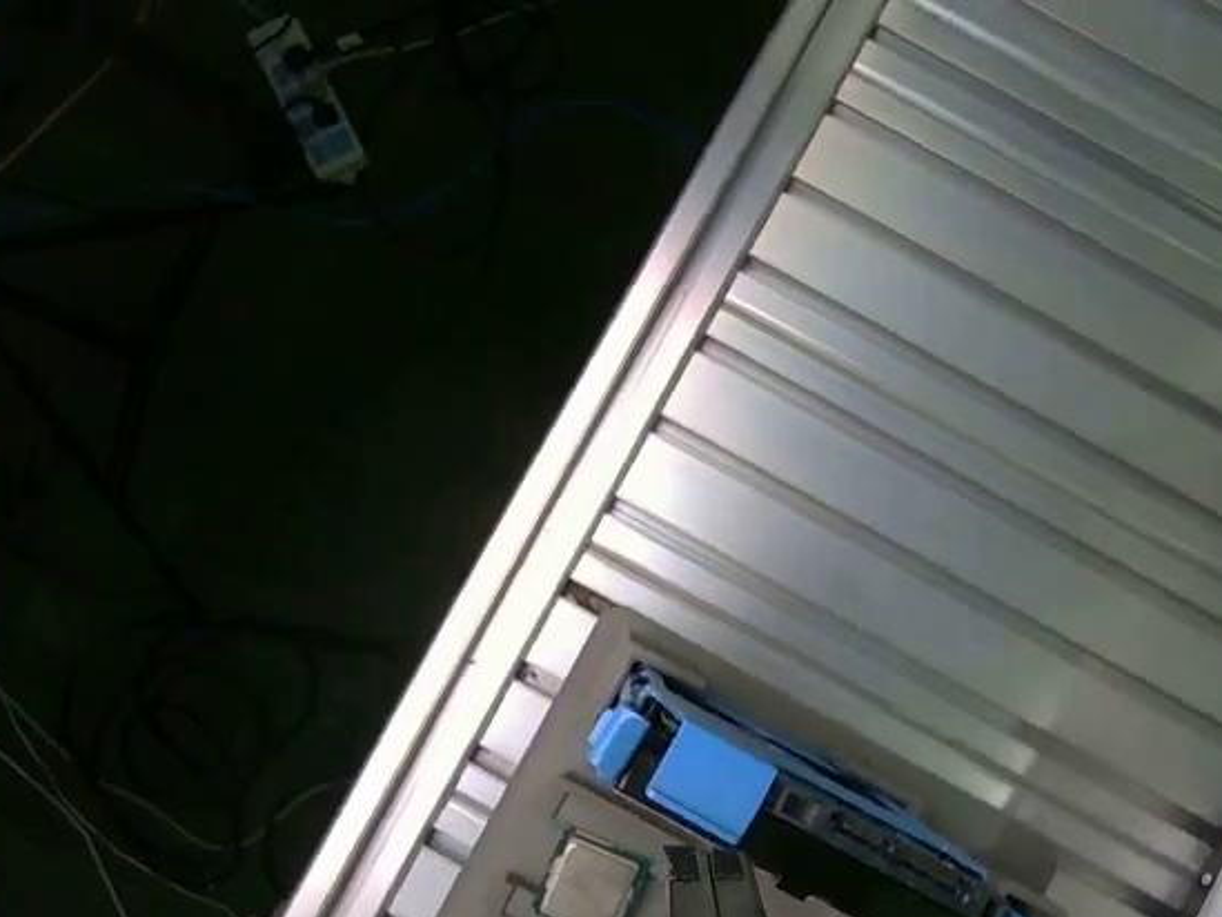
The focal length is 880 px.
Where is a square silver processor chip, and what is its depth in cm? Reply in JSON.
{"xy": [590, 884], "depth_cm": 34.8}
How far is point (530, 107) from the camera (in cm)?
122.2
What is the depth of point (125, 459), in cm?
119.1
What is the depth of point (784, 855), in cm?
21.5
